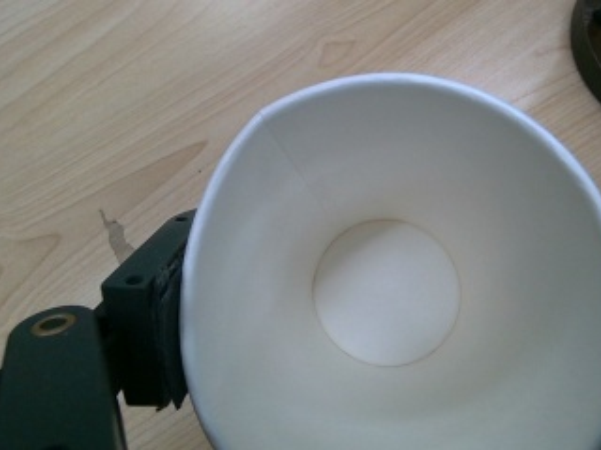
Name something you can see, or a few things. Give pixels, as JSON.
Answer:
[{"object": "plain white paper cup", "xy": [402, 272]}]

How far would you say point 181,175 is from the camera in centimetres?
18.0

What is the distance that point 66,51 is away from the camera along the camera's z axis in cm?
19.9

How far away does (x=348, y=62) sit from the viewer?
18.9 centimetres

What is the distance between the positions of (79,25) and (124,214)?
100mm

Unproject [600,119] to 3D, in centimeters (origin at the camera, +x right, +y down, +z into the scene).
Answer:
(13.7, -4.9, 17.5)

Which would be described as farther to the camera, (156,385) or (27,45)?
(27,45)

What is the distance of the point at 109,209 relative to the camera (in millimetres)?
178

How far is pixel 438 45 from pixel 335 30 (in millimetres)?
50

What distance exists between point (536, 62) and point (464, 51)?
34 mm

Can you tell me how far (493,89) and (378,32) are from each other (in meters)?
0.060

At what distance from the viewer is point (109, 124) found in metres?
0.188

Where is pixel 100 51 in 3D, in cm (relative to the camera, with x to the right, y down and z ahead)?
(-9.4, -8.2, 19.8)

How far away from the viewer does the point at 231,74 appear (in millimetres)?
191

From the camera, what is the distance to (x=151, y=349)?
69 millimetres

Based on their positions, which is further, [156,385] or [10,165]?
[10,165]

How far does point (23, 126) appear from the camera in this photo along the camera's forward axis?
0.190 metres

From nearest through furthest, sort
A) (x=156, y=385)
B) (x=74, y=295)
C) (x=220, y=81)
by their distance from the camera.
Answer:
1. (x=156, y=385)
2. (x=74, y=295)
3. (x=220, y=81)
